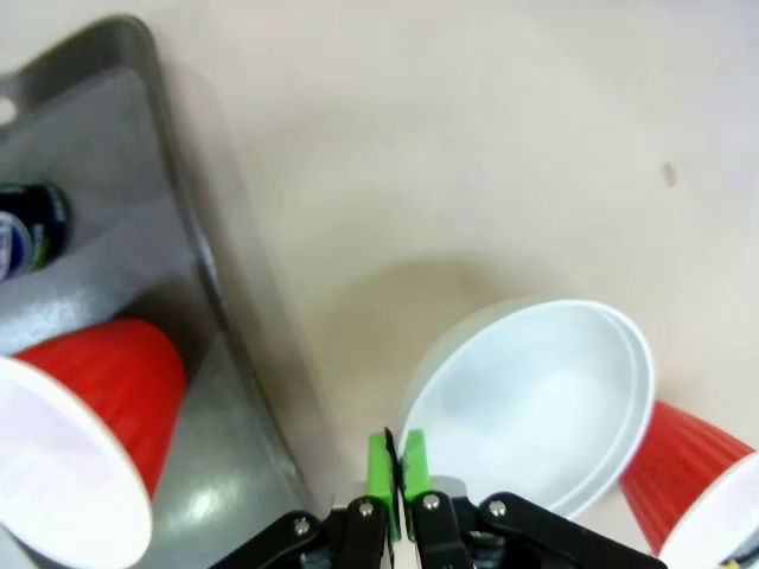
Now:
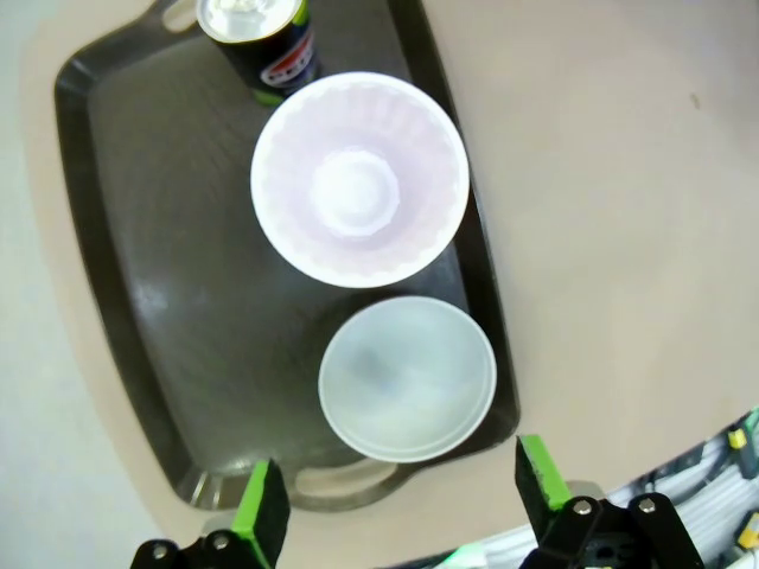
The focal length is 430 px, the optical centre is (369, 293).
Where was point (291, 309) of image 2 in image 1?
hidden
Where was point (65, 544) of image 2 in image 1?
out of view
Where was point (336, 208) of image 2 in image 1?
hidden
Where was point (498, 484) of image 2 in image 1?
out of view
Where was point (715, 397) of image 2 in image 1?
hidden
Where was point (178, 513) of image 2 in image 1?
out of view
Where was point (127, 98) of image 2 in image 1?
out of view
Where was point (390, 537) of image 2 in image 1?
out of view
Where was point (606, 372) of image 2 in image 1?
hidden
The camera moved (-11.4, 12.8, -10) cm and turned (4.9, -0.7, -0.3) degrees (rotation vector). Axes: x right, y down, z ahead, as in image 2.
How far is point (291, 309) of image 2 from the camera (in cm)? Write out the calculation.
Same point in image 1: hidden, so can't triangulate
Depth by eye ~ 31.0 cm
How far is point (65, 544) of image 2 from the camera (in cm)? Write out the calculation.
Same point in image 1: out of view, so can't triangulate
Depth by eye ~ 31.7 cm
